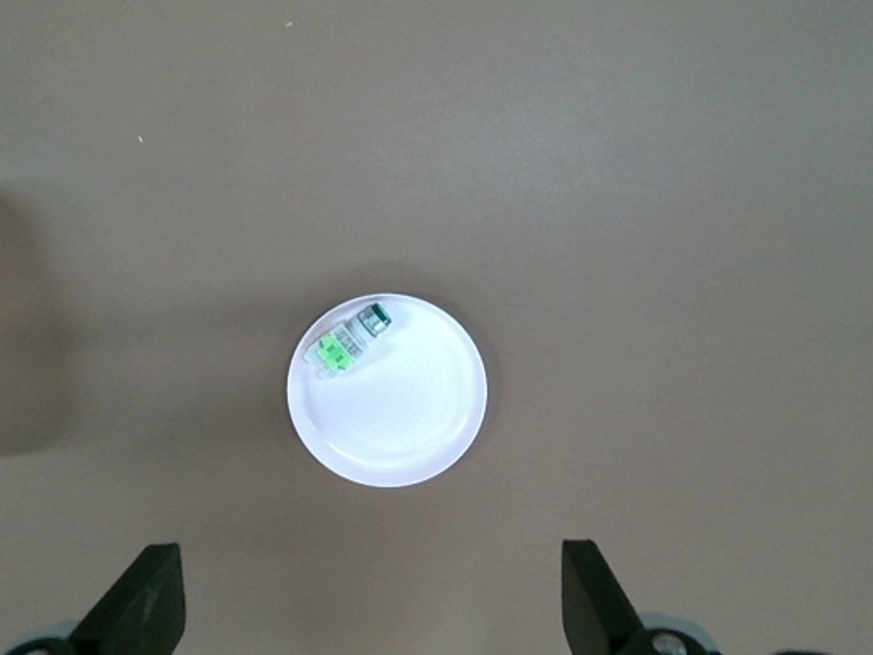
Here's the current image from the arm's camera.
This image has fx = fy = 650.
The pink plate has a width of eighteen centimetres.
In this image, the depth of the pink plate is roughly sixty-one centimetres.
